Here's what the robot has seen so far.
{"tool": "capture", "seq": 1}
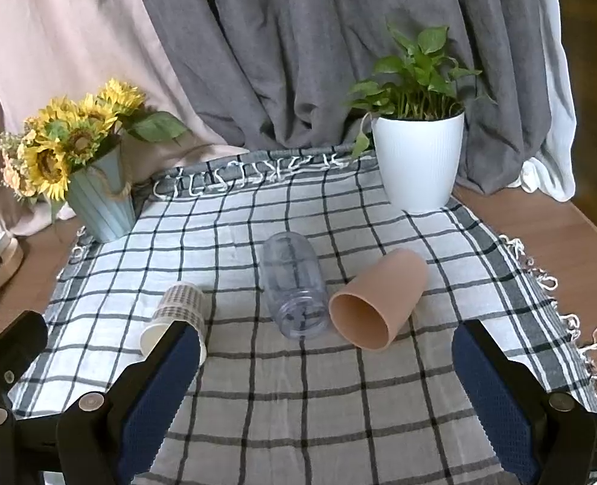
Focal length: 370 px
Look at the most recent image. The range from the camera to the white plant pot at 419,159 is 490 mm.
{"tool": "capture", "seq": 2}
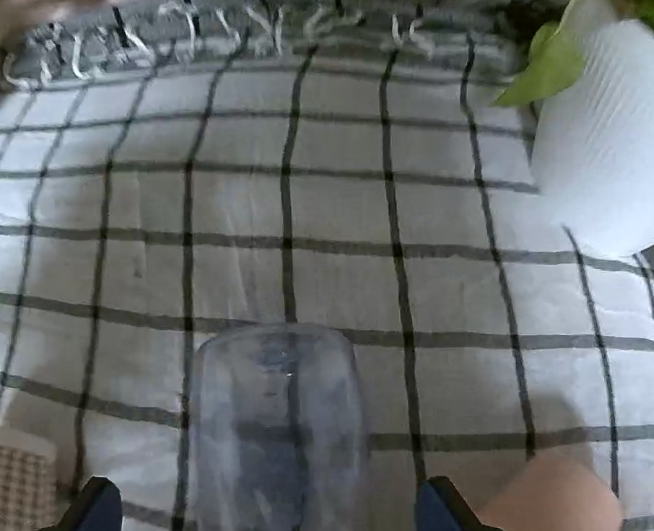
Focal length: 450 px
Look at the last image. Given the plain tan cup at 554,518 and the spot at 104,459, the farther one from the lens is the spot at 104,459.
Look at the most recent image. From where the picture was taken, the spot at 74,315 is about 225 mm away.
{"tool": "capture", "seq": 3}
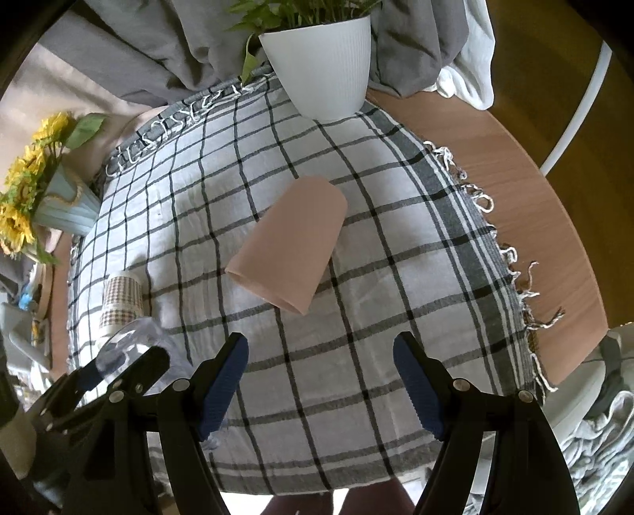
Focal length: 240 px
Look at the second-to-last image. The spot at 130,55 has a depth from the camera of 334 mm.
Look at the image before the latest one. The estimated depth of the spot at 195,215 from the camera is 258 mm.
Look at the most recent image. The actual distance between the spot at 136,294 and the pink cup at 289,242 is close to 216 mm.
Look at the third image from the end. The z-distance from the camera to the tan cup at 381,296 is 343 mm.
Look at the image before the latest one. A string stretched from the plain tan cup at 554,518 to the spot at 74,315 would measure 261 mm.
